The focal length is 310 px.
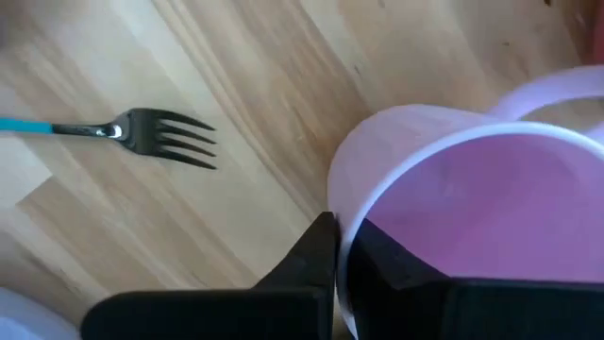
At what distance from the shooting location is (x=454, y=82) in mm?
162

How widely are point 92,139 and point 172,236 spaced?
69mm

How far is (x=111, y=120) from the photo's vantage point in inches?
6.41

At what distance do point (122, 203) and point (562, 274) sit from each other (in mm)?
209

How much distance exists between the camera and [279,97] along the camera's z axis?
16.2 cm

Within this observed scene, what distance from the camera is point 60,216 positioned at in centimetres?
17.7

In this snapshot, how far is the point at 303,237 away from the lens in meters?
0.082

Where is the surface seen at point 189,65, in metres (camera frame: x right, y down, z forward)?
(-0.060, -0.054, 0.157)

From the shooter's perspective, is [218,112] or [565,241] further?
[218,112]

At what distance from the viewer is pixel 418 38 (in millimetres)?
156

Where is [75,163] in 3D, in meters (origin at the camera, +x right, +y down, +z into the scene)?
(-0.129, -0.004, 0.169)

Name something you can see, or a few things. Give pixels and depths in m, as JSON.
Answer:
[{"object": "pink mug", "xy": [472, 189], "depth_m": 0.147}, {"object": "fork", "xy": [156, 132], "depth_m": 0.164}]

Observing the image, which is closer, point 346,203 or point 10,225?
point 346,203

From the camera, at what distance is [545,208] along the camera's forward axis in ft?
0.373

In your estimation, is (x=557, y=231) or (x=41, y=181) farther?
(x=41, y=181)

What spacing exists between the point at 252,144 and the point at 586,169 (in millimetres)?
139

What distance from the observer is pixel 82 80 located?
0.157 m

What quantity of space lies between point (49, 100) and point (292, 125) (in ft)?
0.421
